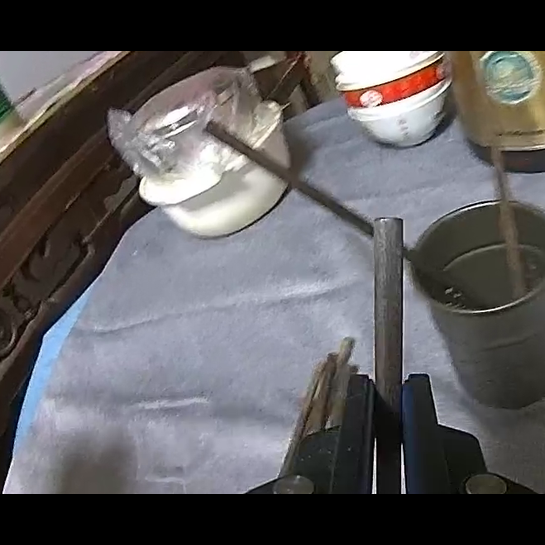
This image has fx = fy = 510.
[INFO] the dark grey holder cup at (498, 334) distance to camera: 0.228 m
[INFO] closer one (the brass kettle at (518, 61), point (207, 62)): The brass kettle at (518, 61)
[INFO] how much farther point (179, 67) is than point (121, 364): 0.331 m
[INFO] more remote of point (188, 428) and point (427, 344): Point (188, 428)
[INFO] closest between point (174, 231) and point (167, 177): Point (167, 177)
